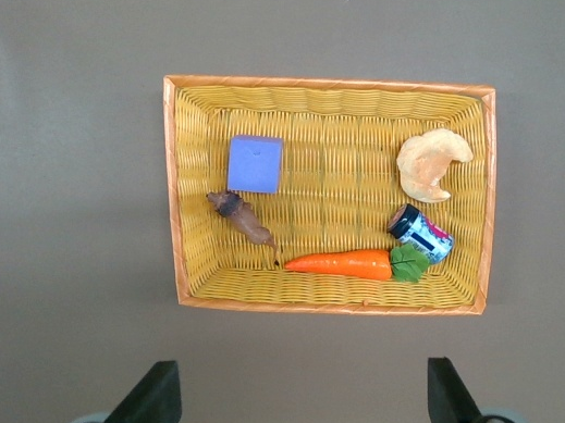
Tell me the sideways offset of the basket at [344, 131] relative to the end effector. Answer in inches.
right: 1.1

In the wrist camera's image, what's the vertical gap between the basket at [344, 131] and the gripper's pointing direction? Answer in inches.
up: 4.7

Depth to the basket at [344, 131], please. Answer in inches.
21.7

